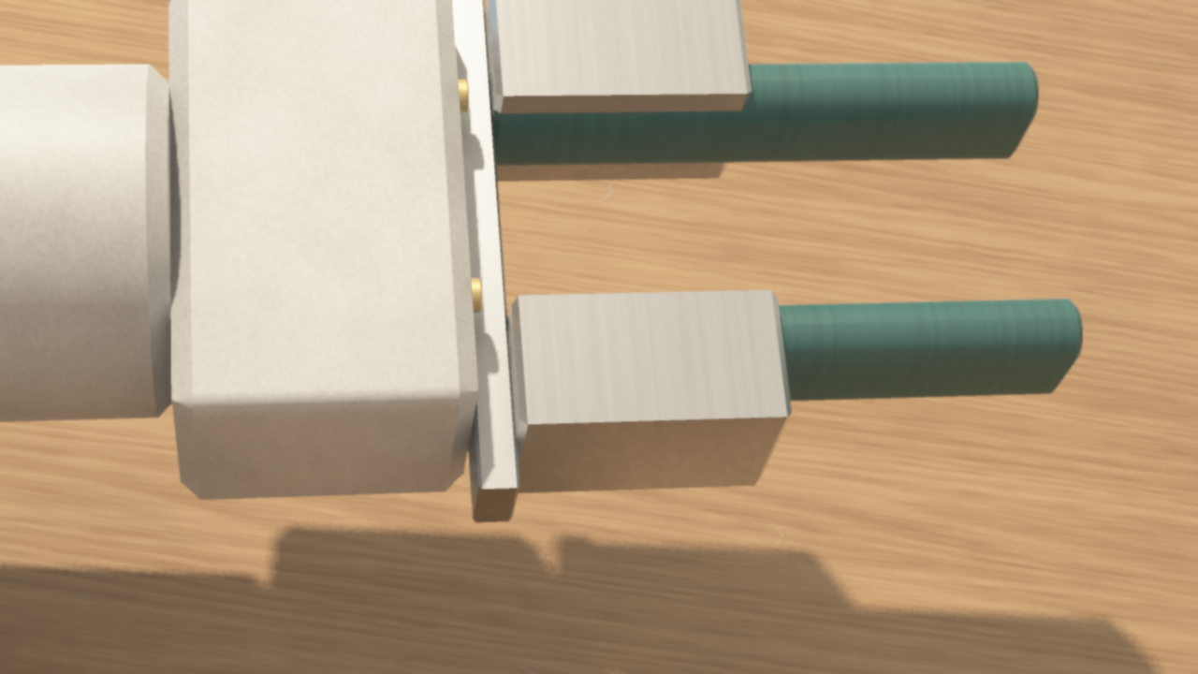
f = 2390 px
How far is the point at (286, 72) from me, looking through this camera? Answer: 35.9 centimetres
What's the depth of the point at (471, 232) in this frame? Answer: 36.4 centimetres
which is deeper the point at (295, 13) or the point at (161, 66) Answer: The point at (161, 66)
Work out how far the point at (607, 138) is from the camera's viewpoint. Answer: 38.0 centimetres
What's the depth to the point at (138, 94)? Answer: 34.8 centimetres
